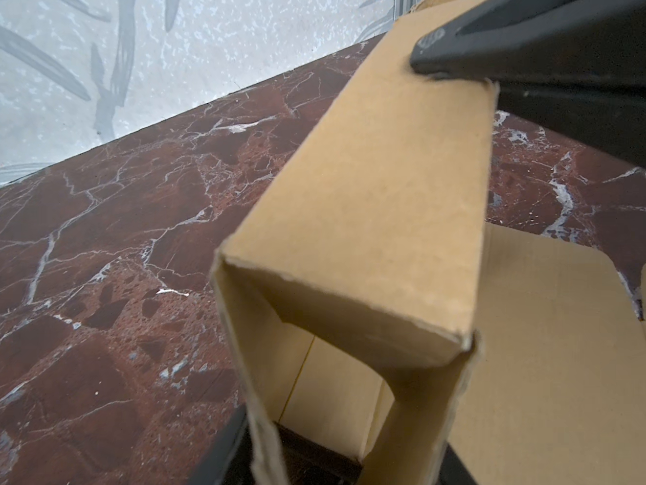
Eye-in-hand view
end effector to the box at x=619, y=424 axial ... 5.4 cm
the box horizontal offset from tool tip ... 15.8 cm to the right
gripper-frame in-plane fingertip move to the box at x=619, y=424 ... 15.8 cm to the right / 8.0 cm down
